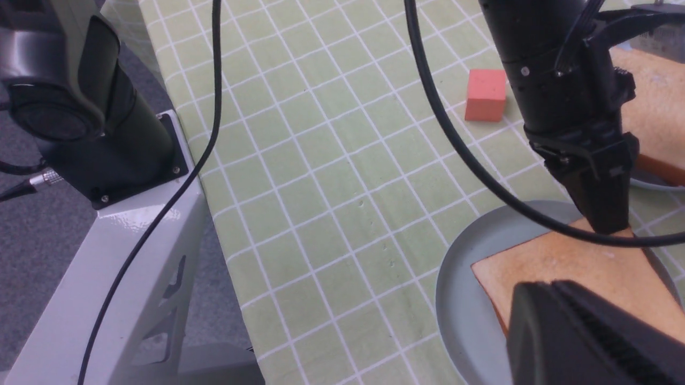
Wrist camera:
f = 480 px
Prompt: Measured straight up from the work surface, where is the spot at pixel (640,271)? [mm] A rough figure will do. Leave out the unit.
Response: 52

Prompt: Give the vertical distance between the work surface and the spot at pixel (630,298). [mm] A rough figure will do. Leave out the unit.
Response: 51

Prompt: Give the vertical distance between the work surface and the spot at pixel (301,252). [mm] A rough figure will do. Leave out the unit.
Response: 0

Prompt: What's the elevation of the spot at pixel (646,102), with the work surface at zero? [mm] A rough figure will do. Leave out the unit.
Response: 35

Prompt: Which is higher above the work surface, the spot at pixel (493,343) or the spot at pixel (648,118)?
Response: spot at pixel (648,118)

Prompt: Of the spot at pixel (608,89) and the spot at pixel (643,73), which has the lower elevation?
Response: spot at pixel (643,73)

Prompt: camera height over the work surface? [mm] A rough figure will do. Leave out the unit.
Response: 413

